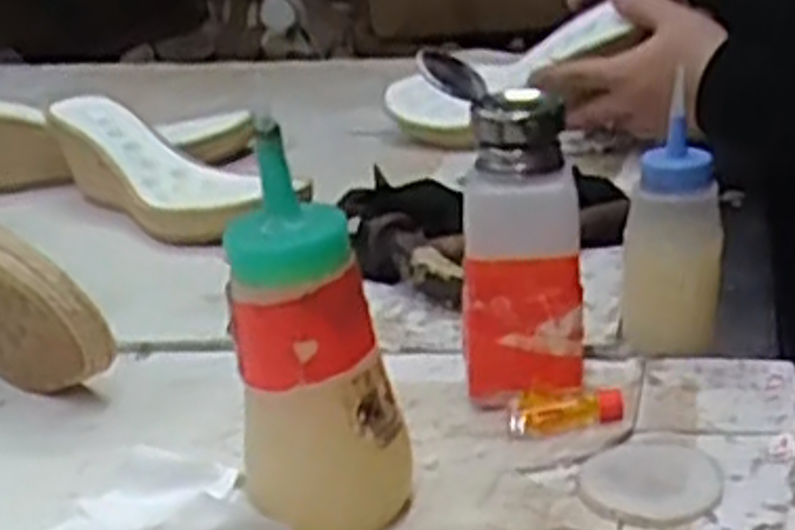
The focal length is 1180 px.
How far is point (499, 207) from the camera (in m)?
0.509
